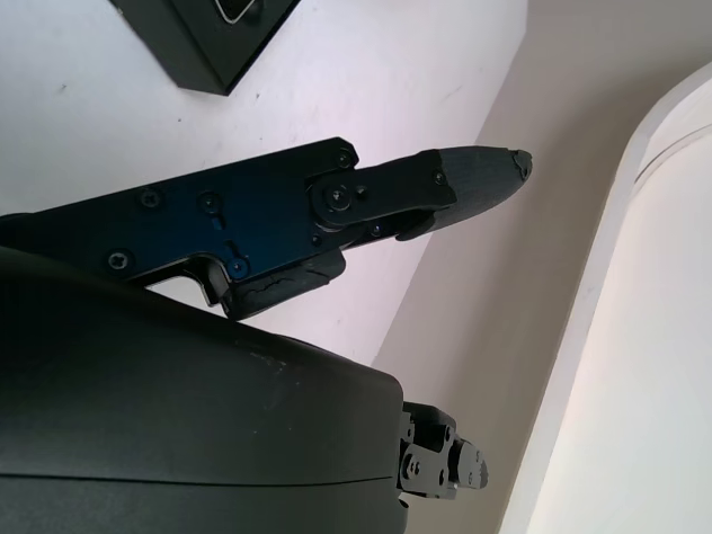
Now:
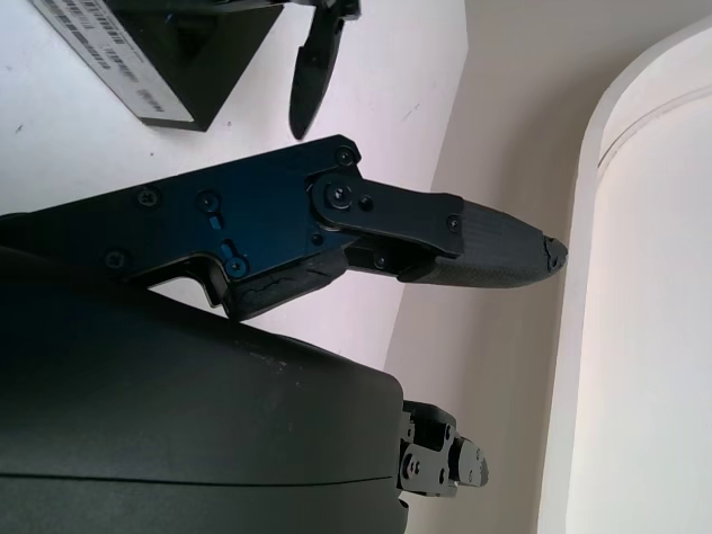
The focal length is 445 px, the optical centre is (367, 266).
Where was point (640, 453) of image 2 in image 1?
[621, 465]
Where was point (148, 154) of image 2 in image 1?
[176, 120]
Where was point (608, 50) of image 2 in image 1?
[676, 53]
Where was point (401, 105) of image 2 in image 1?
[441, 88]
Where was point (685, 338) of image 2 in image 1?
[691, 363]
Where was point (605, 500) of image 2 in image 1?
[577, 503]
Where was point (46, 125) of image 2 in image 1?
[85, 81]
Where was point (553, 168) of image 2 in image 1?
[592, 170]
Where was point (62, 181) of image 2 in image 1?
[94, 134]
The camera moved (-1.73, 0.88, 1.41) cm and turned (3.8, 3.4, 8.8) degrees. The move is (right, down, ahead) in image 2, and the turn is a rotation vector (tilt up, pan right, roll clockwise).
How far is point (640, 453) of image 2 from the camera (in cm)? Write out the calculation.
Match in image 1: (621, 465)
Lens distortion: small
With the camera's turn undone = (621, 465) rotated by (-3.8, -3.4, -8.8) degrees = (623, 454)
Shift in x = 623 - 640 = -17 px
Pixels from centre = 623 - 367 = 256 px
Depth = (focal length * move right - pixels from centre * move ahead) / shift = (445 * (-1.73) - 256 * 1.41) / (-17) = (-769.85 - 360.96) / (-17) = -1130.81 / (-17) = 66.5 cm
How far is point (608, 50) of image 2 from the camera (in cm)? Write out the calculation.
Match in image 1: (676, 53)
Lens distortion: small
With the camera's turn undone = (676, 53) rotated by (-3.8, -3.4, -8.8) degrees = (599, 55)
Shift in x = 599 - 608 = -9 px, too small to triangulate
Depth ≈ 109.4 cm
